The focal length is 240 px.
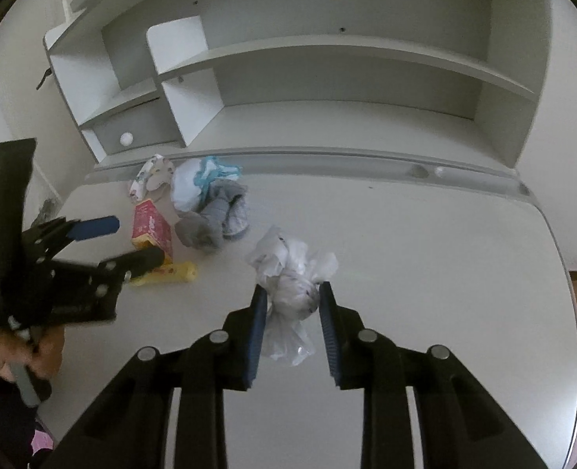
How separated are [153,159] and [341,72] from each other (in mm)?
310

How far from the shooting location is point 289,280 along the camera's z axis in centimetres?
10.4

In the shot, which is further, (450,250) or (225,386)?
(450,250)

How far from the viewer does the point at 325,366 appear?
134 mm

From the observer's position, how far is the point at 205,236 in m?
0.18

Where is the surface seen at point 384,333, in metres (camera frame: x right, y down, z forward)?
(0.063, 0.065, 0.141)

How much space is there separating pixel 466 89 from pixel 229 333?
460 millimetres

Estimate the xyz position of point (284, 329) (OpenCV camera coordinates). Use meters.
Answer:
(-0.002, 0.046, 0.110)

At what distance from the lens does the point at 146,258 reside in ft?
0.47

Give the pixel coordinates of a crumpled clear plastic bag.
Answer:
(292, 286)

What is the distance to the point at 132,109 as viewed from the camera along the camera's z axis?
28.0 cm

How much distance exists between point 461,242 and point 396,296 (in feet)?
0.28

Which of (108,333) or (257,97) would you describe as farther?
(257,97)

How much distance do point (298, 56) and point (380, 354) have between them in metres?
0.40

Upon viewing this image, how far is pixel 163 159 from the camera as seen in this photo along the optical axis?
27.8 centimetres

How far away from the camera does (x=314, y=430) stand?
4.30 inches

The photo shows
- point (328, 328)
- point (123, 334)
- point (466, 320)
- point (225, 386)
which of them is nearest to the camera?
point (225, 386)

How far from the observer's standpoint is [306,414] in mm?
116
